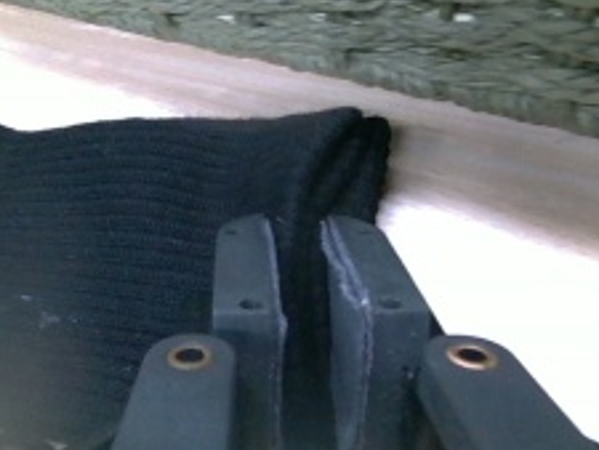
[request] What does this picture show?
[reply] It shows a dark two-fingered gripper at the edge of a black ribbed fabric item on a pale surface, with a green woven item behind it.
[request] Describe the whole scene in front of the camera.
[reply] Two dark gripper fingers reach in from the bottom of the view, with part of a black ribbed piece of fabric between them. The fabric lies on a pale surface and stretches off to the left. A green, coarsely woven item runs along the top of the view.
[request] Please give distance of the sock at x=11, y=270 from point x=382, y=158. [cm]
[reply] 7.7 centimeters
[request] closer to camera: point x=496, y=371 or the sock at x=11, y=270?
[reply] Point x=496, y=371
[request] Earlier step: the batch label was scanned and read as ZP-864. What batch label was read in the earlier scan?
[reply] The batch label was read as ZP-864.
